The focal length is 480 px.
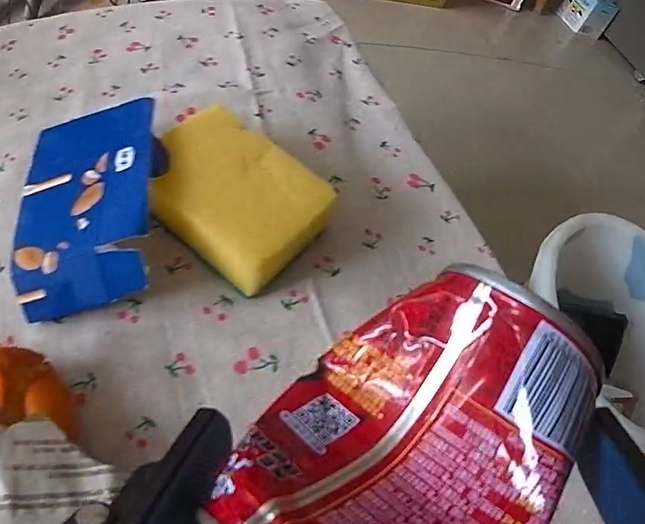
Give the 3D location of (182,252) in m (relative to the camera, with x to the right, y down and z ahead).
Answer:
(-0.067, -0.005, 0.223)

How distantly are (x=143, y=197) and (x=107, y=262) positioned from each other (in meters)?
0.031

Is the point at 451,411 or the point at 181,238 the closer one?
the point at 451,411

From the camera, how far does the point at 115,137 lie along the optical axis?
21.2 centimetres

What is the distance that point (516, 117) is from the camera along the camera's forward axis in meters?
0.925

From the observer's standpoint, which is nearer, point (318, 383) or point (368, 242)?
point (318, 383)

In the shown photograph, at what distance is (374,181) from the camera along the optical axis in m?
0.278

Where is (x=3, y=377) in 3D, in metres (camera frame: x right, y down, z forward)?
(-0.123, 0.041, 0.150)

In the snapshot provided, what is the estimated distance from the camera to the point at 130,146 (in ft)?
0.680

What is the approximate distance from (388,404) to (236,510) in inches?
1.38

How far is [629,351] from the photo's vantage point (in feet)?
1.236

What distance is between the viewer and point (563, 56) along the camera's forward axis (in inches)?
46.74

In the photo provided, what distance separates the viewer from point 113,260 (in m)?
0.181

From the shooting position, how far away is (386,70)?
35.26 inches

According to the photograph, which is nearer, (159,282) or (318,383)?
(318,383)

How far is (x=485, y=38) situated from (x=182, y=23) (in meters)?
1.018

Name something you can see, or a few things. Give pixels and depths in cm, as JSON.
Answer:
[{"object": "torn blue box", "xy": [85, 217], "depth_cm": 18.9}, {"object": "yellow sponge", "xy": [242, 194], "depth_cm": 21.1}, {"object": "basin", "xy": [587, 256], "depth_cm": 35.5}, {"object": "cherry-print tablecloth", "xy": [265, 52], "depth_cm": 31.4}, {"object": "dented red can", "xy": [414, 468], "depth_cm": 8.0}]

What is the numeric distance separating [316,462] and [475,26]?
1298 millimetres
